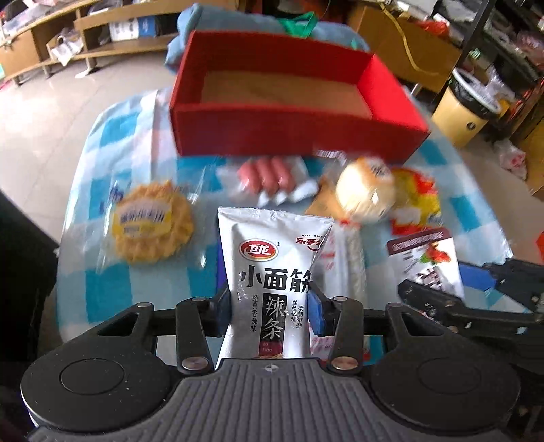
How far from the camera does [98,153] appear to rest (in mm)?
261

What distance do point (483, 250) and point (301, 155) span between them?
0.287m

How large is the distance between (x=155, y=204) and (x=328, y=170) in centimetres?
17.6

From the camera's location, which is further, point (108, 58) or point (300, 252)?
point (108, 58)

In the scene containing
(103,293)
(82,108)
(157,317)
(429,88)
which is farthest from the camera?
(429,88)

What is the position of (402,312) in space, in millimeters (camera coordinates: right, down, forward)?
(51, 32, 86)

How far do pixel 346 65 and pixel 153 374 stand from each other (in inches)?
17.02

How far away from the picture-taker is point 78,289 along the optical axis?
195 mm

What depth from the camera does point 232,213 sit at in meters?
0.150

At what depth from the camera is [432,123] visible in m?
0.365

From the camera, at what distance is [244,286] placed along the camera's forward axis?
0.134 m

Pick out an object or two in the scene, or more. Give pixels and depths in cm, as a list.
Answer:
- silver spicy-strip packet [268,272]: 13.7 cm
- round pastry [153,224]: 19.7 cm

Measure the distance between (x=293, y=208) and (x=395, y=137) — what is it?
143 millimetres

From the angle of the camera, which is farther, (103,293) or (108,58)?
(108,58)

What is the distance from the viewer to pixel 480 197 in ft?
1.000

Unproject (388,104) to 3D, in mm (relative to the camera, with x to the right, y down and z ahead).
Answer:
(166, -178, 302)

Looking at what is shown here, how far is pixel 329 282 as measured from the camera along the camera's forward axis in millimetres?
205

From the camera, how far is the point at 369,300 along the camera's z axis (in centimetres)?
22.0
